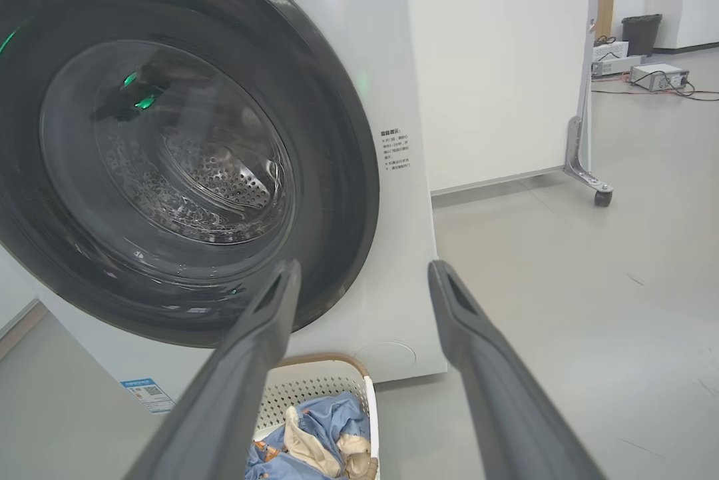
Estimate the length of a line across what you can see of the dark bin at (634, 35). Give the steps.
Actual span ≈ 23.2 cm
Opposite edges: (622, 36), (656, 35)
Span in the image = √((656 - 622)² + (36 - 35)²) = 34 px
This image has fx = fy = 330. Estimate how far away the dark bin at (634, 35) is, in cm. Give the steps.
Distance = focal length · actual span / span in the image = 330 · 23.2 / 34 = 225.2 cm
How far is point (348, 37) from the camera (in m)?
0.301
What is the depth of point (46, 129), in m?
0.337
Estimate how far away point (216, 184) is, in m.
0.422
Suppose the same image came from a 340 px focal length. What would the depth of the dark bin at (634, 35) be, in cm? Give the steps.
Distance = focal length · actual span / span in the image = 340 · 23.2 / 34 = 232.0 cm
